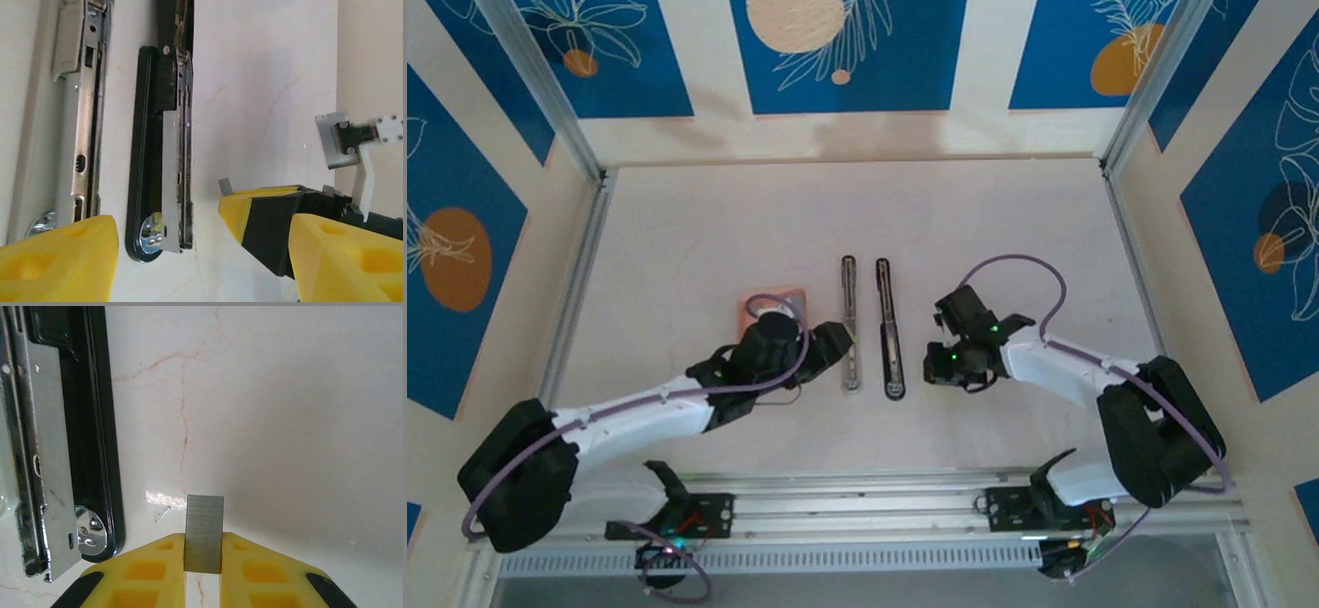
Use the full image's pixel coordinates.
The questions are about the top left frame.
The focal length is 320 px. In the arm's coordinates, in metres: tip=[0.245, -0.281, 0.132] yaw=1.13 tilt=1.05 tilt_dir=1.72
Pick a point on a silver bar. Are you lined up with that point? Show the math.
Silver bar: pixel (84, 96)
Spot straight below the gripper: (21, 191)
Gap right in the picture: about 0.020 m
Gap up in the picture: about 0.047 m
Picture right, in the arm's axes = (cos(yaw), sin(yaw)) = (cos(1.13), sin(1.13)) = (0.427, 0.904)
Picture up, in the arm's axes = (-sin(yaw), cos(yaw)) = (-0.904, 0.427)
Move = gap right * picture right + gap up * picture up = 0.020 * (0.427, 0.904) + 0.047 * (-0.904, 0.427) = (-0.034, 0.038) m
Target = tip + move = (0.245, -0.281) + (-0.034, 0.038) = (0.211, -0.243) m
Distance to move = sqrt((-0.034)^2 + 0.038^2) = 0.051 m
Lined up (within 0.02 m)? 0.051 >= 0.02, so no
